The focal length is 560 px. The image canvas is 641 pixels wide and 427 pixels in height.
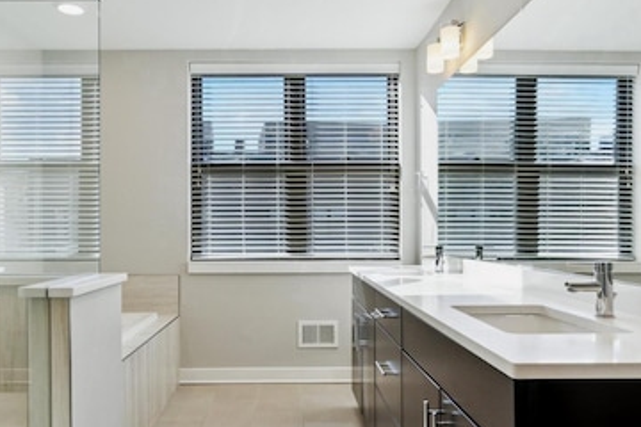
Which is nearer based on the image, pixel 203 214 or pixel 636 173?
pixel 636 173

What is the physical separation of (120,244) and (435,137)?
236cm

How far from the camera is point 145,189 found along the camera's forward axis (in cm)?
401

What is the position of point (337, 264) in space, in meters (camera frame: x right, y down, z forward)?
(0.12, 0.37, 4.09)

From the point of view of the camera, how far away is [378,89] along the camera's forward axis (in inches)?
166

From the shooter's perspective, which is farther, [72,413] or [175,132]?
[175,132]

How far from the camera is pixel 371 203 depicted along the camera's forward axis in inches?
165

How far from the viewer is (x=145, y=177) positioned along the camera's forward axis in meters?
4.01

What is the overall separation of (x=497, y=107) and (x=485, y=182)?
1.18 feet

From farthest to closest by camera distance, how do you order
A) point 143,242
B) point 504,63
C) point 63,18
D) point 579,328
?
point 143,242 > point 504,63 > point 63,18 > point 579,328

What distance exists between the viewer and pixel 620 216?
1.73m

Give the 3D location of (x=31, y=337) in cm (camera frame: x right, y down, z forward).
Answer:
(-87, 37, 162)

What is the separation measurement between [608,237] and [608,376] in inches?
36.5

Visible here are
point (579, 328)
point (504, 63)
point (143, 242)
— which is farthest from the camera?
point (143, 242)

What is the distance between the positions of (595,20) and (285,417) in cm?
254

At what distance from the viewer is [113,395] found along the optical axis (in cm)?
206

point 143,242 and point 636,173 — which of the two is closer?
point 636,173

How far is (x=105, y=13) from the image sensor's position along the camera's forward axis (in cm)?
337

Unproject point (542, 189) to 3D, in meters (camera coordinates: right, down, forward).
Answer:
(0.86, -0.09, 2.24)

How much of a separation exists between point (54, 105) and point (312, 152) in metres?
2.32

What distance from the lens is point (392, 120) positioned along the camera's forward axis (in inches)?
166

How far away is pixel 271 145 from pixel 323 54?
76cm

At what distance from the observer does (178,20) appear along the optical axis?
3.53 m
